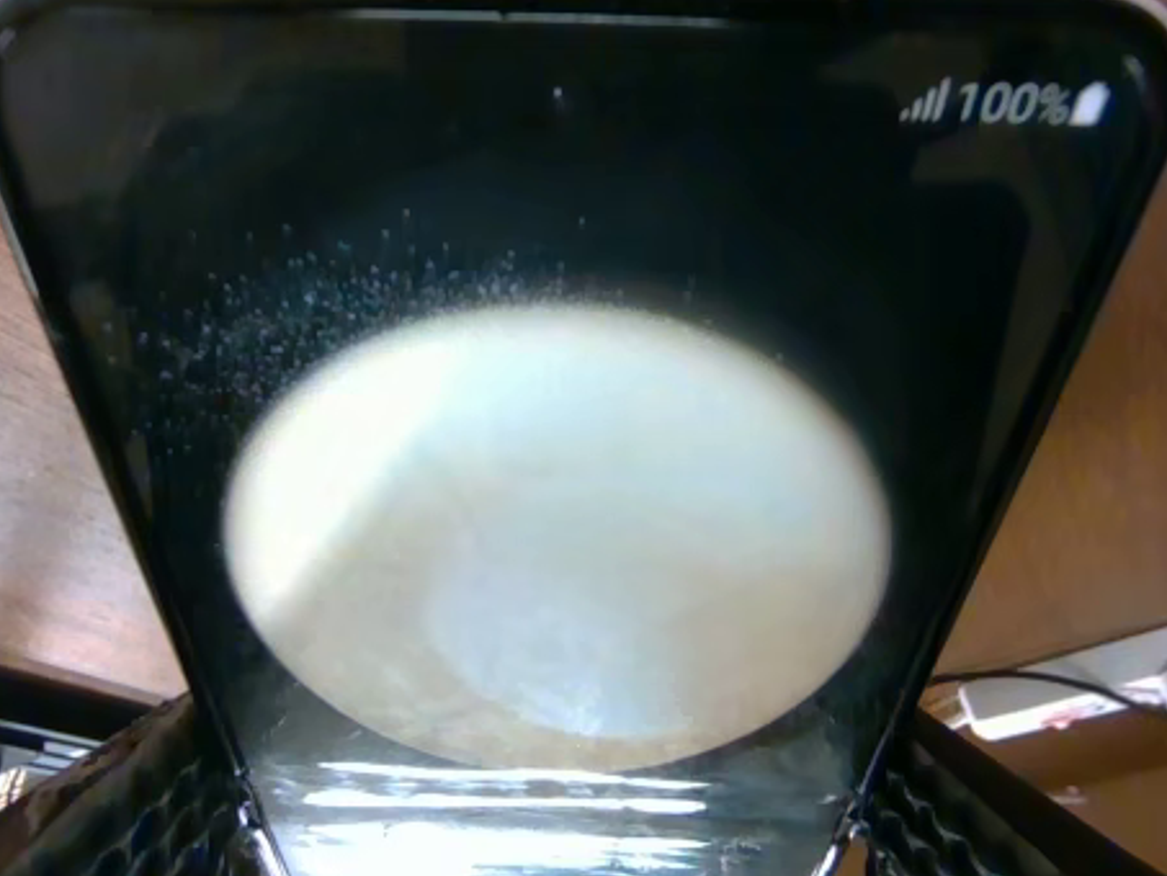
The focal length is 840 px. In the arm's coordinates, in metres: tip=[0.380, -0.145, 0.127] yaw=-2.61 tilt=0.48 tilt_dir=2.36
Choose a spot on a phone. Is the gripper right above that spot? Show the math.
Phone: pixel (797, 179)
Spot straight below the gripper: (557, 743)
Gap right in the image ≈ 0.018 m
Gap up in the image ≈ 0.062 m
Image right, in the arm's axes = (cos(yaw), sin(yaw)) = (cos(-2.61), sin(-2.61)) = (-0.862, -0.507)
Image up, in the arm's axes = (-sin(yaw), cos(yaw)) = (0.507, -0.862)
Move = gap right × image right + gap up × image up = 0.018 × (-0.862, -0.507) + 0.062 × (0.507, -0.862) = (0.016, -0.063) m
Goal = tip + move = (0.380, -0.145) + (0.016, -0.063) = (0.396, -0.208) m
Length of the move = √(0.016² + (-0.063)²) = 0.065 m
Lined up (within 0.02 m)? 0.065 ≥ 0.02, so no
